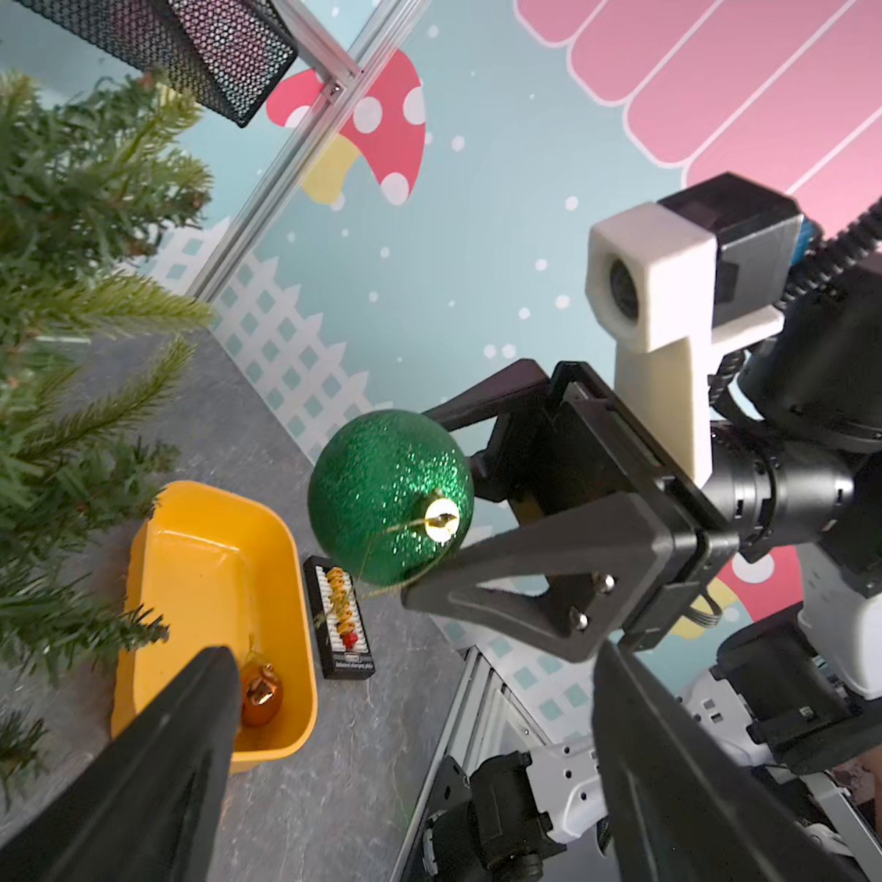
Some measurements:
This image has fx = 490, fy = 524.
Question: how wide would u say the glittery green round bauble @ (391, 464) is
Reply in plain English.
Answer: Looks like 5.2 centimetres.

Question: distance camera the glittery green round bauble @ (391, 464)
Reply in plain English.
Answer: It's about 14.6 centimetres away.

